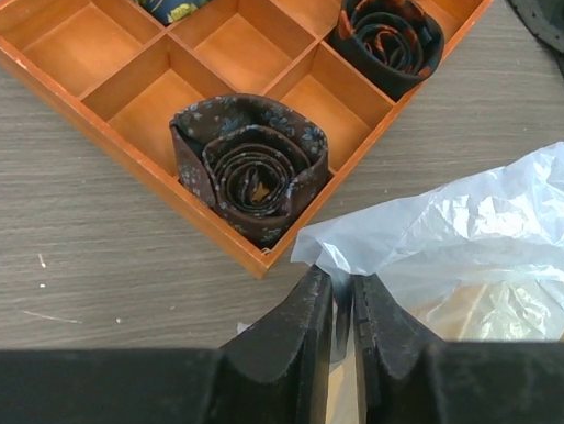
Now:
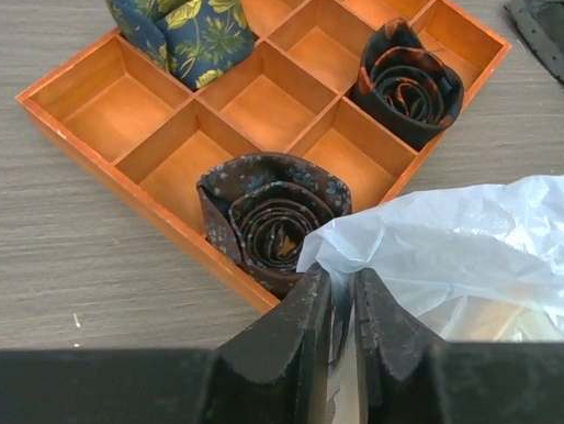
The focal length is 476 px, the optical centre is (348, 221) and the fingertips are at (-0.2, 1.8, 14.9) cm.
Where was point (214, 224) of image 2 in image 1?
[187, 166]
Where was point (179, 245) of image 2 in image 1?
[149, 187]
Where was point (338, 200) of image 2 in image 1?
[314, 146]
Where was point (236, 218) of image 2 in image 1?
[210, 160]
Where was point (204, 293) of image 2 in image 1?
[175, 237]
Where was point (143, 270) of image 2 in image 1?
[111, 212]
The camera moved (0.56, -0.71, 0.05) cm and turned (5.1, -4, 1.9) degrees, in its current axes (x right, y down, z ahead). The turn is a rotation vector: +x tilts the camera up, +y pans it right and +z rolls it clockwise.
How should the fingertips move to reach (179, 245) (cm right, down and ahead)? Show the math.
Same point in image 1: (149, 187)
Lens distortion: small
Without the rotation = (149, 187) rotated by (-5.1, 4, -1.9) degrees = (187, 236)
Parallax in y = 236 - 245 = -9 px, too small to triangulate
Estimated depth ≈ 36.6 cm
Right of the camera = (x - centre x) · depth / focal length = (179 - 348) · 36.6 / 476 = -13.0 cm
Down from the camera = (y - centre y) · depth / focal length = (245 - 221) · 36.6 / 476 = 1.8 cm
From the fingertips = (right, down, depth) - fingertips = (-13.0, 1.8, 36.6) - (-0.2, 1.8, 14.9) = (-12.8, 0.0, 21.7) cm
Would closing now pinch that exact spot? no
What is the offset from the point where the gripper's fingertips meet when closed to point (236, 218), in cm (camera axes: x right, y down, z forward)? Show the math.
Same point in image 1: (210, 160)
Lens distortion: small, but the parallax is too slight for a reliable depth
Estimated depth ≈ 33.9 cm
Right of the camera = (x - centre x) · depth / focal length = (236 - 348) · 33.9 / 476 = -8.0 cm
Down from the camera = (y - centre y) · depth / focal length = (218 - 221) · 33.9 / 476 = -0.2 cm
From the fingertips = (right, down, depth) - fingertips = (-8.0, -0.2, 33.9) - (-0.2, 1.8, 14.9) = (-7.8, -2.0, 19.0) cm
Would closing now pinch that exact spot? no
